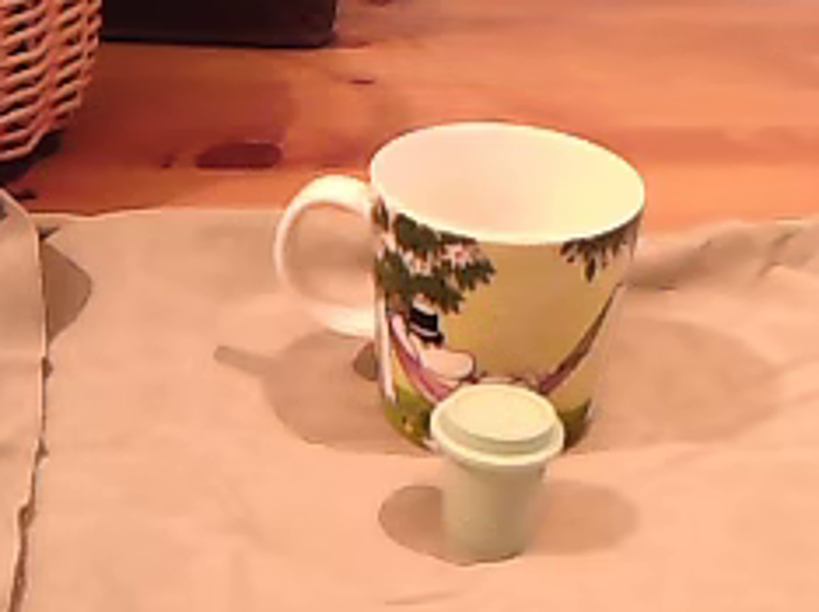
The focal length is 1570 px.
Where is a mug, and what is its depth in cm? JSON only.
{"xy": [547, 246], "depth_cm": 44.2}
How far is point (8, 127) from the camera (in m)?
0.597
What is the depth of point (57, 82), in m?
0.612
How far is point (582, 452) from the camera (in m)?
0.495
